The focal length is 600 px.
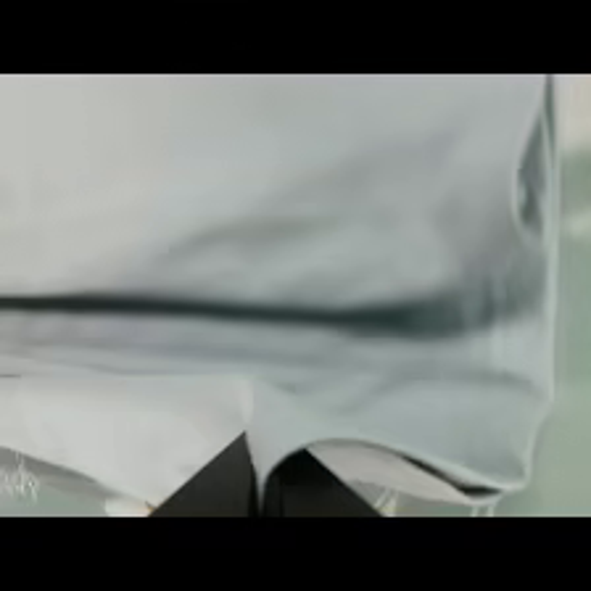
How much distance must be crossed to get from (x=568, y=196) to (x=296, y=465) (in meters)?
0.142

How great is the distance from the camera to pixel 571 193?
21.5cm

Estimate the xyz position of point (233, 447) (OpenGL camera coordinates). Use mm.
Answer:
(-7, -34, -175)

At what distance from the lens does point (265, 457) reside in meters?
0.180

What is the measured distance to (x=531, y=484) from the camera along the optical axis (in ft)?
0.829

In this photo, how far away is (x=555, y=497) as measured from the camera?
0.813 ft

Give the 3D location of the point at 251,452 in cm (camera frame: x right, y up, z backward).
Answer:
(-0.1, -3.6, -17.4)

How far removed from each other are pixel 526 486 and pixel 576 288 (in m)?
0.087

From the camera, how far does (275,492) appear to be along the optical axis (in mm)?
170

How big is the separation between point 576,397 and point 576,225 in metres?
0.066

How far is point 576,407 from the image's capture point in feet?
0.769

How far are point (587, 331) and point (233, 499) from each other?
159 millimetres

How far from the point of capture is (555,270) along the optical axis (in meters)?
0.227

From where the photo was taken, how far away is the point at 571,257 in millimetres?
222

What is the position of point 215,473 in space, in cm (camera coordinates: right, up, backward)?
(-1.1, -3.7, -15.4)

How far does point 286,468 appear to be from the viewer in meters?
0.159
